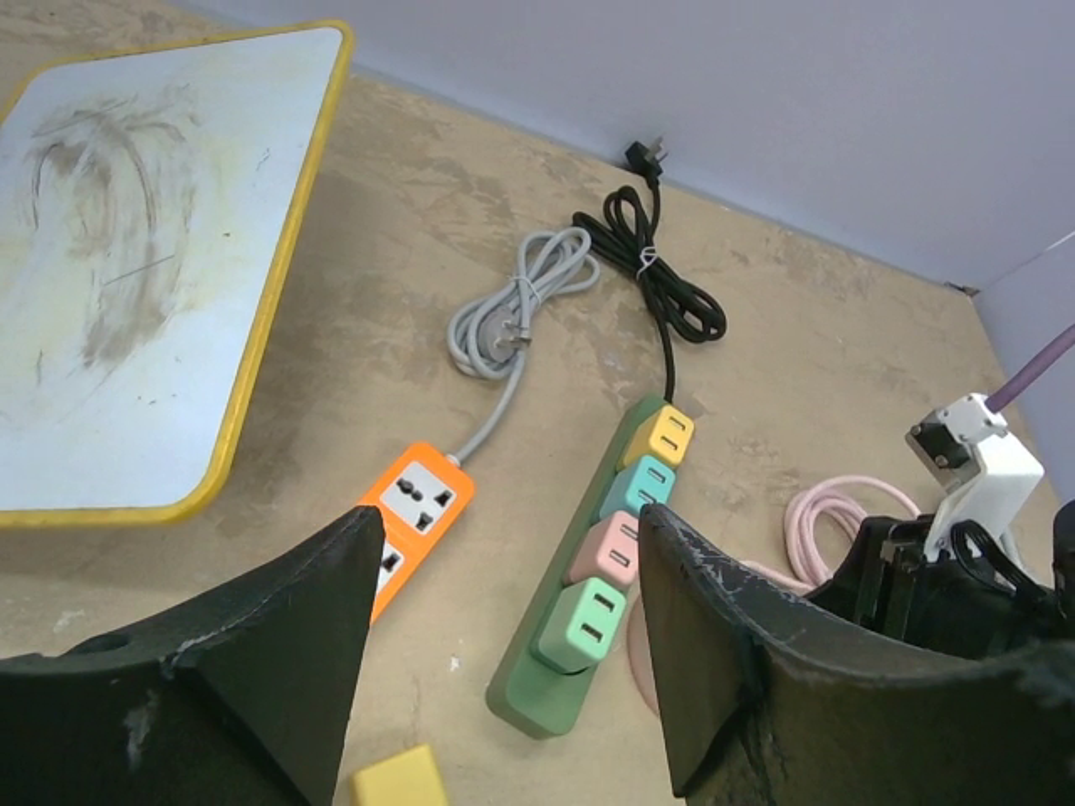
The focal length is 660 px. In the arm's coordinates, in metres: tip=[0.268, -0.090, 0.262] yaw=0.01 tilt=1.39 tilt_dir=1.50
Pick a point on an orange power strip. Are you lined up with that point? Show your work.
Orange power strip: at (420, 496)
Where the gripper would land if lowered vertically: (331, 680)
Offset right in the picture: about 0.030 m
Offset up in the picture: about 0.098 m
Picture right, in the arm's axes = (cos(yaw), sin(yaw)) = (cos(0.01), sin(0.01)) = (1.000, 0.010)
Picture up, in the arm's axes = (-sin(yaw), cos(yaw)) = (-0.010, 1.000)
Move = offset right * picture right + offset up * picture up = 0.030 * (1.000, 0.010) + 0.098 * (-0.010, 1.000) = (0.029, 0.098) m
Target = tip + move = (0.268, -0.090) + (0.029, 0.098) = (0.297, 0.008) m
Distance to move = sqrt(0.029^2 + 0.098^2) = 0.102 m
Lined up (within 0.02 m)? 0.102 >= 0.02, so no
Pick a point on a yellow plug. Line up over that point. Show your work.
Yellow plug: at (662, 437)
Where the gripper would land if lowered vertically: (331, 680)
Offset right in the picture: about 0.168 m
Offset up in the picture: about 0.142 m
Picture right, in the arm's axes = (cos(yaw), sin(yaw)) = (cos(0.01), sin(0.01)) = (1.000, 0.010)
Picture up, in the arm's axes = (-sin(yaw), cos(yaw)) = (-0.010, 1.000)
Move = offset right * picture right + offset up * picture up = 0.168 * (1.000, 0.010) + 0.142 * (-0.010, 1.000) = (0.167, 0.144) m
Target = tip + move = (0.268, -0.090) + (0.167, 0.144) = (0.435, 0.054) m
Distance to move = sqrt(0.167^2 + 0.144^2) = 0.221 m
Lined up before moving (within 0.02 m)? 0.221 >= 0.02, so no
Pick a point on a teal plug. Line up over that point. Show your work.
Teal plug: at (644, 482)
Where the gripper would land if lowered vertically: (331, 680)
Offset right in the picture: about 0.151 m
Offset up in the picture: about 0.108 m
Picture right, in the arm's axes = (cos(yaw), sin(yaw)) = (cos(0.01), sin(0.01)) = (1.000, 0.010)
Picture up, in the arm's axes = (-sin(yaw), cos(yaw)) = (-0.010, 1.000)
Move = offset right * picture right + offset up * picture up = 0.151 * (1.000, 0.010) + 0.108 * (-0.010, 1.000) = (0.150, 0.110) m
Target = tip + move = (0.268, -0.090) + (0.150, 0.110) = (0.418, 0.020) m
Distance to move = sqrt(0.150^2 + 0.110^2) = 0.186 m
Lined up before moving (within 0.02 m)? 0.186 >= 0.02, so no
